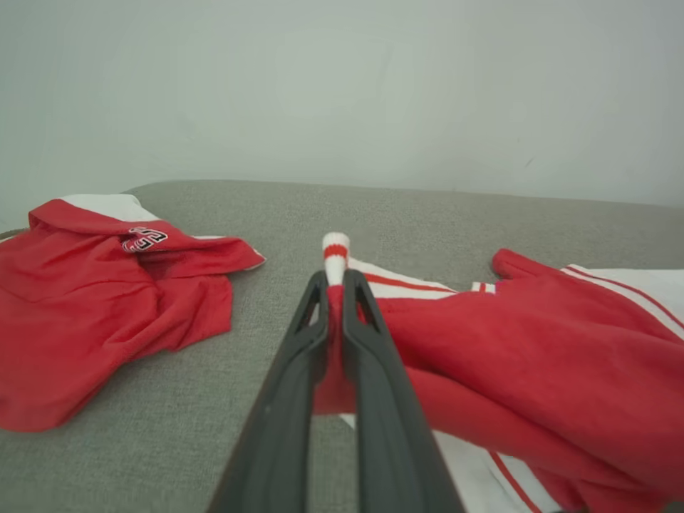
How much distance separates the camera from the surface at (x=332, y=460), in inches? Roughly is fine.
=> 7 inches or so.
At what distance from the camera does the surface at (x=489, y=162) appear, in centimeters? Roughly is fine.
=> 57 centimeters from the camera.
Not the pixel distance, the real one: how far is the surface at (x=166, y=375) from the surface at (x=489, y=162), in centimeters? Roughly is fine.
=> Close to 54 centimeters.
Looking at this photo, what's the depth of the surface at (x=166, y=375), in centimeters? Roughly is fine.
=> Around 21 centimeters.
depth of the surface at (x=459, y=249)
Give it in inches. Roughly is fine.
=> Looks like 13 inches.
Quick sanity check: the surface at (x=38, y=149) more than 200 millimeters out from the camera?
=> yes
